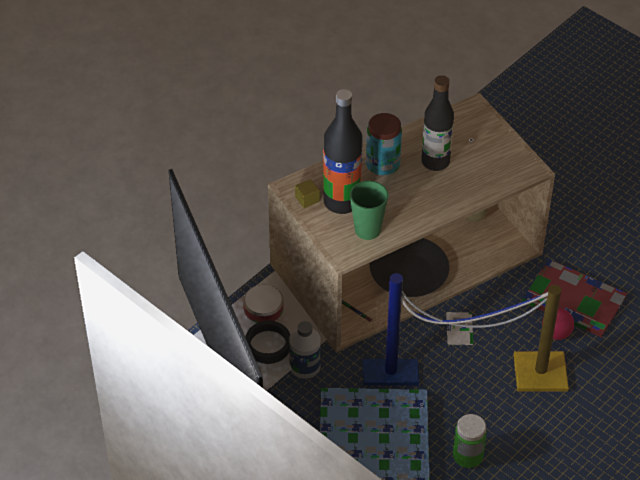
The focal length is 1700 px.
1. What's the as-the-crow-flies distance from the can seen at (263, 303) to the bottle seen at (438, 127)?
1.7 ft.
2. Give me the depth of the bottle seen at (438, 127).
11.2 ft.
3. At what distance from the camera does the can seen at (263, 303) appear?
11.7 ft.
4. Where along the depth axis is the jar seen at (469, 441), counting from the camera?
10.8 ft.
